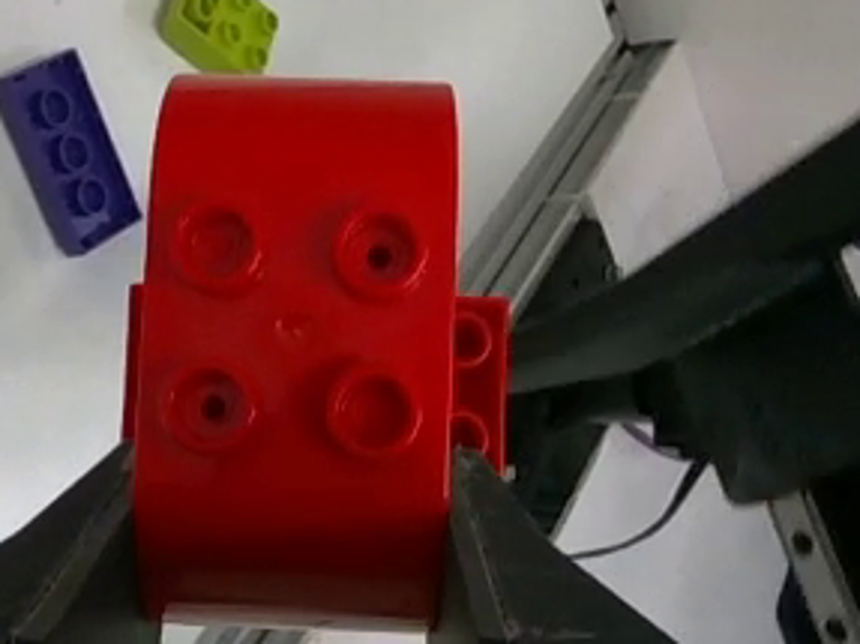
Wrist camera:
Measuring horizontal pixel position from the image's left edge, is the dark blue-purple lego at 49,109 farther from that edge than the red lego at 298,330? no
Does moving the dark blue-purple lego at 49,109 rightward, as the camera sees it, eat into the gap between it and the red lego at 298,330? yes
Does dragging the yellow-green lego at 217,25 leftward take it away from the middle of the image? yes
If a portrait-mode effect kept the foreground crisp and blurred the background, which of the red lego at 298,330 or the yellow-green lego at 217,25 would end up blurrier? the yellow-green lego
